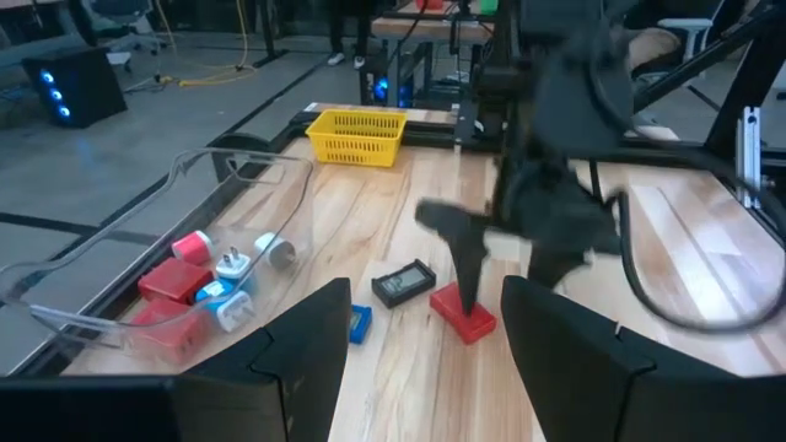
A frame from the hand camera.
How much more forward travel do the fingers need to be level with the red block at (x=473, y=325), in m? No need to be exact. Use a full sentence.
Along the tool axis, the red block at (x=473, y=325) sits beyond the tool tip by 0.22 m.
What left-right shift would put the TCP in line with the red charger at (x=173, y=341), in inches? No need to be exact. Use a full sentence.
Lining my fingers up with the red charger at (x=173, y=341) takes a sideways move of 8 in to the left.
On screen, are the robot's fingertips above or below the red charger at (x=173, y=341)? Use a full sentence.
In the picture, the robot's fingertips are above the red charger at (x=173, y=341).
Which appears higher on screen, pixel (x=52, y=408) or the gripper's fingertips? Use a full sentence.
In the photo, the gripper's fingertips appear higher than pixel (x=52, y=408).
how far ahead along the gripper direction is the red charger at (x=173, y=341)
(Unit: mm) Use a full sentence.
Looking down the gripper's axis, the fingertips are behind the red charger at (x=173, y=341) by 187 mm.
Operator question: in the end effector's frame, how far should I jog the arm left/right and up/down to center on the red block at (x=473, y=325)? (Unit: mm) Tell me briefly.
Move 63 mm to the right and 162 mm down.
